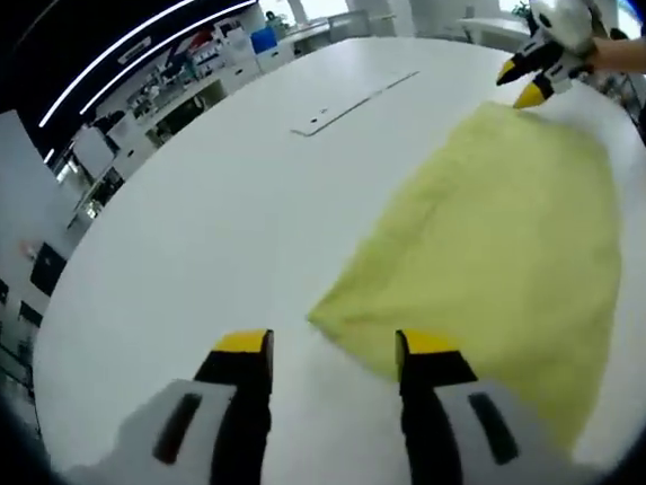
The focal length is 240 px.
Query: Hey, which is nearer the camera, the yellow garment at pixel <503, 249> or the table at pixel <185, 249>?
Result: yellow garment
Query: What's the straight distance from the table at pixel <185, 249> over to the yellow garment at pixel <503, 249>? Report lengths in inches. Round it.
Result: 13
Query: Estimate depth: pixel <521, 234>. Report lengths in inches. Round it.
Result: 5
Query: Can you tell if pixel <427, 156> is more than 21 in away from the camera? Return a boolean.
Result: false
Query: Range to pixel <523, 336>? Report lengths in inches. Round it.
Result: 4
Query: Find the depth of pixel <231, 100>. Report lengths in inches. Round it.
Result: 24
